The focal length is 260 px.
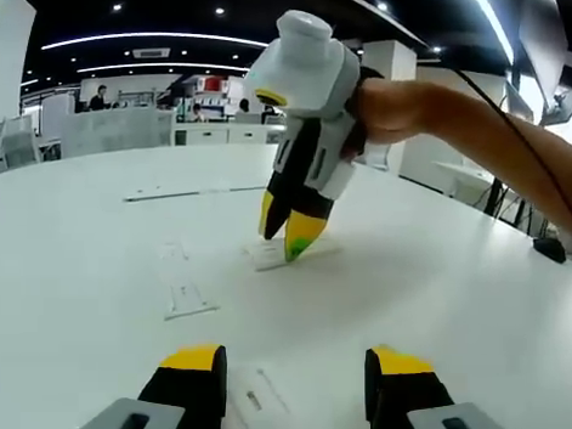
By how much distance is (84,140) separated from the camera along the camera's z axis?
78.7 cm

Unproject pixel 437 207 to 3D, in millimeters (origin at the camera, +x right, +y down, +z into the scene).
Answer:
(327, -19, 486)

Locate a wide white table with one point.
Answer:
(29, 291)

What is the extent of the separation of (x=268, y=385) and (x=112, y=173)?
538 millimetres

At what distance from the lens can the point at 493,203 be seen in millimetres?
604

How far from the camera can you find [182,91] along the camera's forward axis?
5088mm

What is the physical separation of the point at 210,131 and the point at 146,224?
2145 millimetres

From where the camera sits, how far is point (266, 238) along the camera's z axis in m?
0.257

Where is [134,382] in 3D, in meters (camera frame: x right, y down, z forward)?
(-0.081, 0.087, 0.096)

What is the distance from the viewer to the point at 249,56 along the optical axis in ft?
18.464

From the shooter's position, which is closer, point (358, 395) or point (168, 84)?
point (358, 395)

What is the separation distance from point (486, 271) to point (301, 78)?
30.0 cm

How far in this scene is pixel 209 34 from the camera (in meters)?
3.958

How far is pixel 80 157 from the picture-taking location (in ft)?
2.056

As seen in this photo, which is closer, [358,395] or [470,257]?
[358,395]

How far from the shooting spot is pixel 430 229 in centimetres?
35.4

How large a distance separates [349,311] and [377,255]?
102 mm

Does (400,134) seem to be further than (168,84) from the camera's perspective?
No
